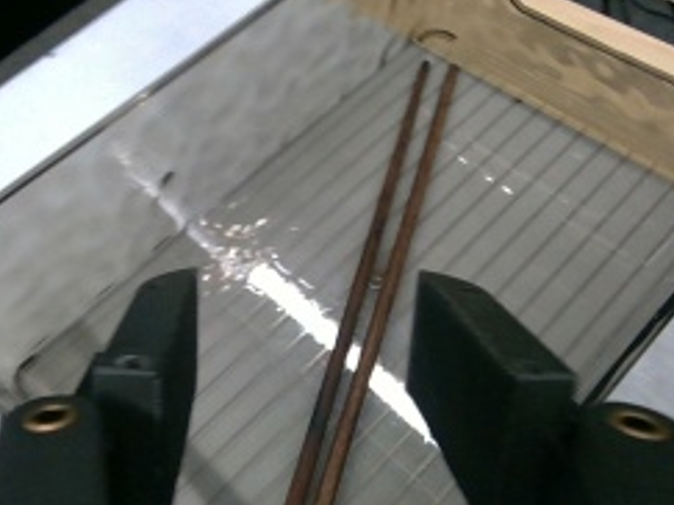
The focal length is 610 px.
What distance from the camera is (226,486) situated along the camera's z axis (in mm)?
198

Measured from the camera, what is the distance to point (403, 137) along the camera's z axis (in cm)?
27.2

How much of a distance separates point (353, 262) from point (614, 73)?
0.430 ft

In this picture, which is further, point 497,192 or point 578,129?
point 578,129

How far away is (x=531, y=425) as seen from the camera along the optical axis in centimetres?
7.3

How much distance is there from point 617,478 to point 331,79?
0.231 m

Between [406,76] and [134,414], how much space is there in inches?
9.91

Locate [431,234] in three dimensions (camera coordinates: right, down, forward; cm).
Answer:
(3.6, -0.7, 24.9)

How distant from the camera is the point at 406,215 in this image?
252 millimetres

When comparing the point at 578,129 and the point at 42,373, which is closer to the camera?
the point at 42,373

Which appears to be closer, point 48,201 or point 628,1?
point 48,201

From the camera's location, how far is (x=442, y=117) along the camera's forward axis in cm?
27.9

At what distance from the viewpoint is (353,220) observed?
252 mm

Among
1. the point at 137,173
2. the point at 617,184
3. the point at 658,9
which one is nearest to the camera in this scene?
the point at 137,173

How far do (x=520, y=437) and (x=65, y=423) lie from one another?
52mm

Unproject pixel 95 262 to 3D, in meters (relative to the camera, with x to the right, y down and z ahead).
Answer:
(-0.091, 0.004, 0.218)

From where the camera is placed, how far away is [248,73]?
224mm

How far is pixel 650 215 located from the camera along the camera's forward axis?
10.07 inches

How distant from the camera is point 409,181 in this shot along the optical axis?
261mm

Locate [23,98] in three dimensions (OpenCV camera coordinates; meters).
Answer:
(-0.161, -0.080, 0.292)

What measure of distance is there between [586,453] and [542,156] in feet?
0.718

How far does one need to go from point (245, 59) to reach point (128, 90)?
10.5 cm

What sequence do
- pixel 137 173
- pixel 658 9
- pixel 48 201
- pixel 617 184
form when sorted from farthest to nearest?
1. pixel 617 184
2. pixel 658 9
3. pixel 137 173
4. pixel 48 201
